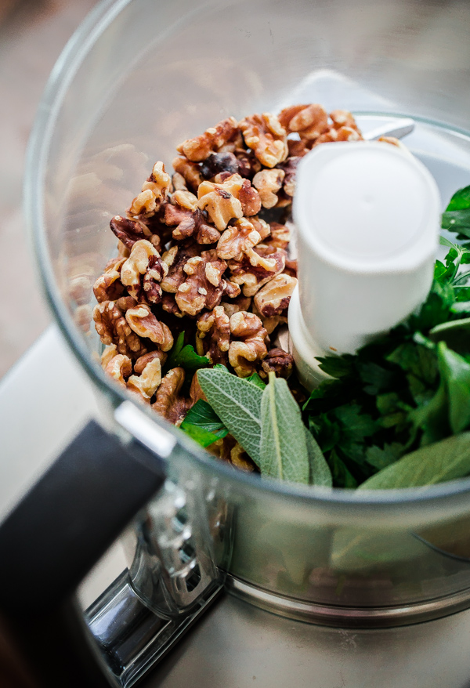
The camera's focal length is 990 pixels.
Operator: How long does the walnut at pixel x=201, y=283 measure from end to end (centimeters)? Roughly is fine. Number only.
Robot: 3
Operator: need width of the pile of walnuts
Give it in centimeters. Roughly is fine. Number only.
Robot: 8
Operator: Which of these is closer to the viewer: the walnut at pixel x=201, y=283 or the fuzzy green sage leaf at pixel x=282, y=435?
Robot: fuzzy green sage leaf
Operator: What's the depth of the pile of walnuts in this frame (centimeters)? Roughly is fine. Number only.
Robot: 42
